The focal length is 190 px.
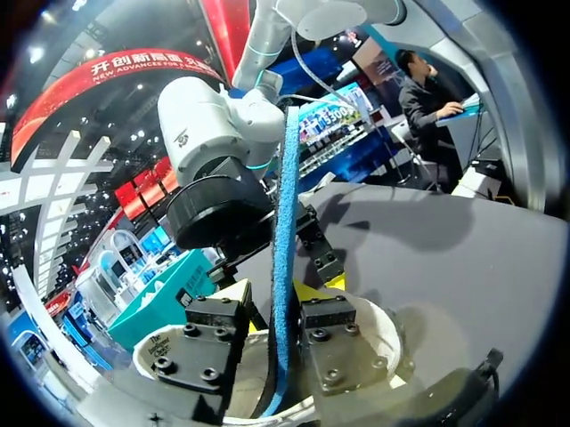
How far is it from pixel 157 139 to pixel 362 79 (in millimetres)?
6517

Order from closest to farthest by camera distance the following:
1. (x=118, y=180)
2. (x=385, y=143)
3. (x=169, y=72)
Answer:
(x=385, y=143) < (x=169, y=72) < (x=118, y=180)

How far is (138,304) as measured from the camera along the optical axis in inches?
18.60

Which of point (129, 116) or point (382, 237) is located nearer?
point (382, 237)

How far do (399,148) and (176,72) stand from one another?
4996mm

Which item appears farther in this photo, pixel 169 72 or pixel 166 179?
pixel 166 179

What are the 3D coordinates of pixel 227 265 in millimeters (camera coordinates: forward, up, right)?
(195, -57, -55)

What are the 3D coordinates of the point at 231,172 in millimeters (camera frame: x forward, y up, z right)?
(170, 38, -44)

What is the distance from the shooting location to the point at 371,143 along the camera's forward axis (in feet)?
7.152

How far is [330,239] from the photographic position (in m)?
0.420

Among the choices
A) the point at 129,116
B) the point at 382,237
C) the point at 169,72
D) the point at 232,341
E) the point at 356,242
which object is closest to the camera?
the point at 232,341

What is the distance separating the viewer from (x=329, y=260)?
0.156m

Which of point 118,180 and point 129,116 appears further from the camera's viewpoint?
point 118,180

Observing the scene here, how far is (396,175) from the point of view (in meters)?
2.138

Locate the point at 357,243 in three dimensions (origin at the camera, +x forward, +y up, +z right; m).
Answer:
(0.340, -0.059, 0.153)

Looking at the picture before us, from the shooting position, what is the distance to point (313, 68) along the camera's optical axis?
1906mm

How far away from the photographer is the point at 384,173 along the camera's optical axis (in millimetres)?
2432

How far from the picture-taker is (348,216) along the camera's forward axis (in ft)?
1.526

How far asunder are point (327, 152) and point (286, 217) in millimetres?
2397

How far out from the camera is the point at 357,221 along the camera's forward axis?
0.415 m

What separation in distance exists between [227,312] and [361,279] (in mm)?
238

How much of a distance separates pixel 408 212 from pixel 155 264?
5.400 metres

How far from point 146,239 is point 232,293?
634.8 cm
